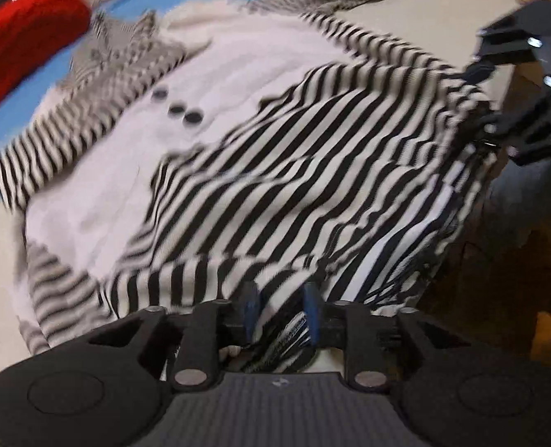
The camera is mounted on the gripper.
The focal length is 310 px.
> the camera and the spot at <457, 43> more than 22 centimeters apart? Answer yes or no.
yes
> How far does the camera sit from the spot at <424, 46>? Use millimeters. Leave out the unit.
319
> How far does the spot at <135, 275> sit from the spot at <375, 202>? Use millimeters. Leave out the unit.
168
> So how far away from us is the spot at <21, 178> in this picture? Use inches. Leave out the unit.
10.8
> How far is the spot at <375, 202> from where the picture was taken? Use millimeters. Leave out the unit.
197
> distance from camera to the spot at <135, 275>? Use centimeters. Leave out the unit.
18.9
